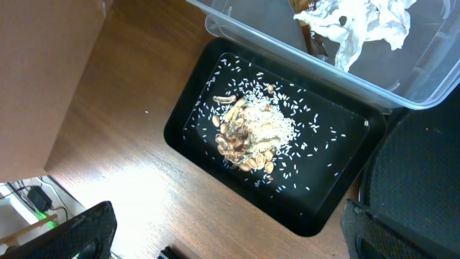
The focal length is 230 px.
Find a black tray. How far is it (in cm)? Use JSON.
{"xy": [300, 206], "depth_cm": 34.1}
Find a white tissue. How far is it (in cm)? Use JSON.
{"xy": [377, 17], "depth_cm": 27.9}
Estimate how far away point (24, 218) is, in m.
1.760
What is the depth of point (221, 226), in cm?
38.5
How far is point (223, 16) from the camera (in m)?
0.279
